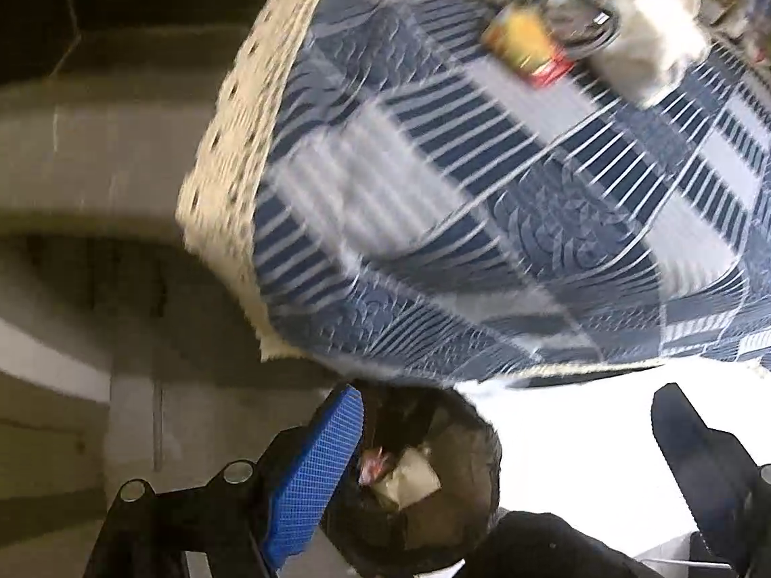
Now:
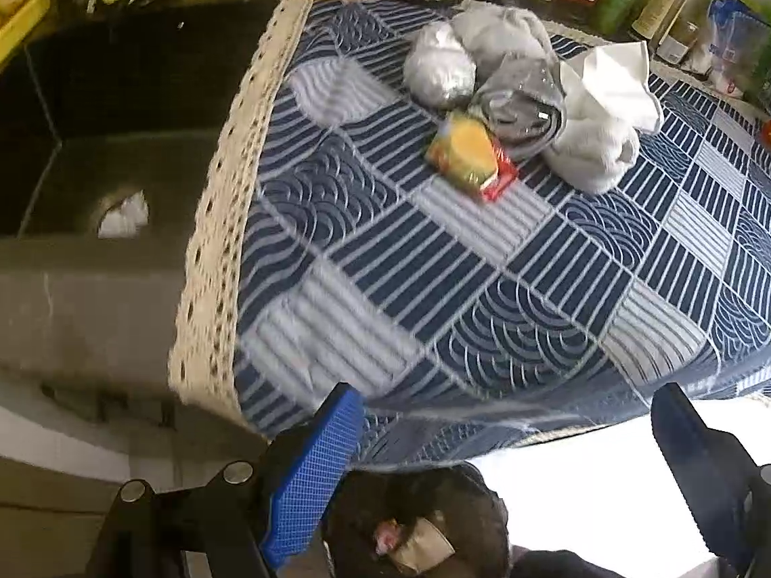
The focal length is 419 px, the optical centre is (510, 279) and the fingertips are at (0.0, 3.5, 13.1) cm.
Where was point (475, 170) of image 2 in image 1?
[532, 54]
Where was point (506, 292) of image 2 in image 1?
[553, 171]
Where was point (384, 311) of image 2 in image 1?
[433, 161]
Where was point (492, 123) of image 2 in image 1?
[548, 20]
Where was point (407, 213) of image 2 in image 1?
[460, 82]
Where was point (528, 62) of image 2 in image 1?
out of view
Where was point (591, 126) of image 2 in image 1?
[642, 40]
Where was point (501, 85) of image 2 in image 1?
out of view
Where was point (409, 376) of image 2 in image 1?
[450, 231]
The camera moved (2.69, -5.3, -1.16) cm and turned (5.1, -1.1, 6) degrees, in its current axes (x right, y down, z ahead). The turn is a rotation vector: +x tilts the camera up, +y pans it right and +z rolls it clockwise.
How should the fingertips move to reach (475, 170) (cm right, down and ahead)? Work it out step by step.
In image 1: (532, 54)
Lens distortion: too large to triangulate
Depth by eye ≈ 27.2 cm
Right of the camera = (x - centre x) × depth / focal length = (475 - 510) × 27.2 / 419 = -2.3 cm
Down from the camera = (y - centre y) × depth / focal length = (170 - 279) × 27.2 / 419 = -7.1 cm
From the fingertips = (right, down, depth) - fingertips = (-2.3, -7.1, 27.2) - (0.0, 3.5, 13.1) = (-2.3, -10.6, 14.1) cm
Between the fingers? no
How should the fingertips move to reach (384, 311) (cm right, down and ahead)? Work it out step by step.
In image 1: (433, 161)
Lens distortion: small
Corrected for the turn = (433, 161) rotated by (-5.1, 1.1, -6) degrees = (433, 209)
Disparity in y = 209 - 311 = -102 px
Pixels from centre = 209 - 279 = -70 px
Depth = (focal length × move down - pixels from centre × move ahead) / disparity = (419 × (-5.3) - (-70) × (-1.16)) / (-102) = (-2220.7 - 81.2) / (-102) = -2301.9 / (-102) = 22.6 cm
Right of the camera ≈ -7.0 cm
Down from the camera ≈ 1.8 cm
From the fingertips = (right, down, depth) - fingertips = (-7.0, 1.8, 22.6) - (0.0, 3.5, 13.1) = (-7.0, -1.7, 9.5) cm
Between the fingers? no
